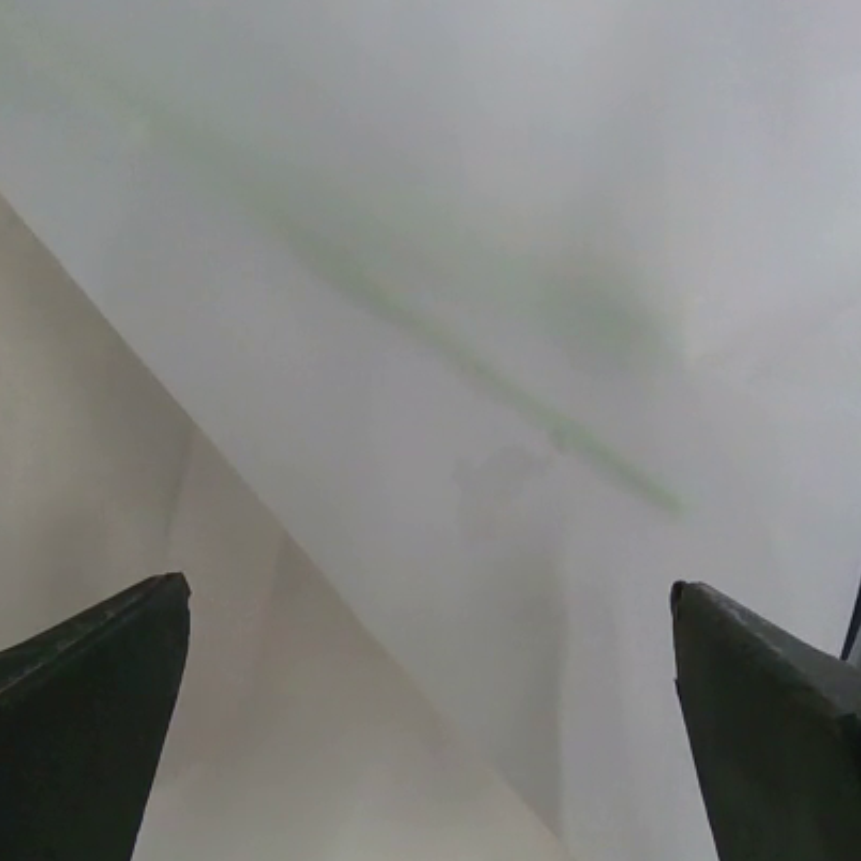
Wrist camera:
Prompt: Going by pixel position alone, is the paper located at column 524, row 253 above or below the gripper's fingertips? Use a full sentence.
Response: In the photo, the paper located at column 524, row 253 is above the gripper's fingertips.

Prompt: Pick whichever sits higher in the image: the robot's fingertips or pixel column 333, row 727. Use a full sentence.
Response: The robot's fingertips are higher in the image.

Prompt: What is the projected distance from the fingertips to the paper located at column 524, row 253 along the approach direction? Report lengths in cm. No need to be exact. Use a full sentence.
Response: The paper lies ahead of the gripper tips, along the gripper axis, by 10 cm.

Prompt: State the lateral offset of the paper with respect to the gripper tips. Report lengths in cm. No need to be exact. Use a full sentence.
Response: The lateral offset of the paper from the gripper fingertips is 2 cm to the right.

